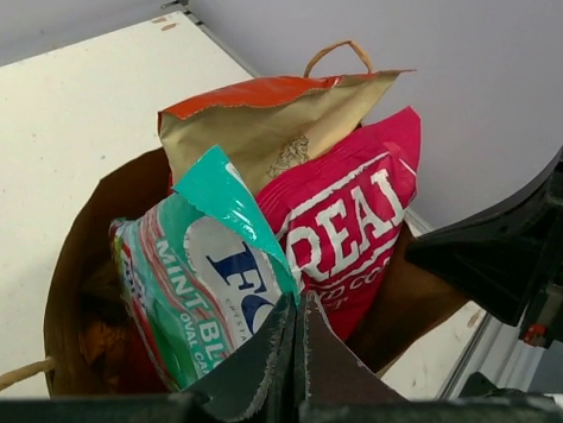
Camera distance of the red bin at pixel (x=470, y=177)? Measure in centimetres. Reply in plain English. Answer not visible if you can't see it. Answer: not visible
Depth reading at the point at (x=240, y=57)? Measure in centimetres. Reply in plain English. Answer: The camera is 81.5 centimeters from the point at (x=240, y=57).
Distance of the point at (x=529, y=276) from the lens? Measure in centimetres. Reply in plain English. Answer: Roughly 23.8 centimeters.
